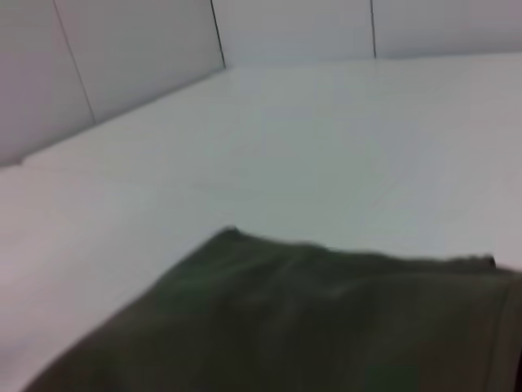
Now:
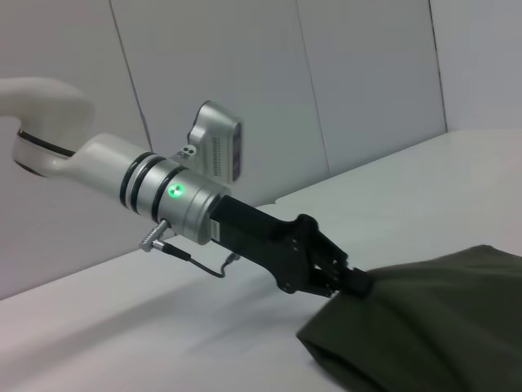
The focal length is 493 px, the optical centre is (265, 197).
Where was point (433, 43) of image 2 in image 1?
out of view
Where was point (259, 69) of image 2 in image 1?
out of view
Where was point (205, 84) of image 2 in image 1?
out of view
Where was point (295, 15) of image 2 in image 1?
out of view
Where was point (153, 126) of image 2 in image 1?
out of view
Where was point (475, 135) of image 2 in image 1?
[250, 77]
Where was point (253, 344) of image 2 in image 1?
out of view
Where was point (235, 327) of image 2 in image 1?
out of view
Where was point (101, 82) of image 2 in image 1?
out of view
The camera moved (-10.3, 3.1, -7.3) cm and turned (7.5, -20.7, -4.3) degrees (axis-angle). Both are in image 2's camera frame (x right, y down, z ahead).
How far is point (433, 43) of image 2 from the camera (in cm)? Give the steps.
In image 1: out of view, so can't triangulate
Depth by eye ≈ 123.4 cm
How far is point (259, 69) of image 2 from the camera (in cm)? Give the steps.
In image 1: out of view, so can't triangulate
Depth by eye ≈ 99.0 cm
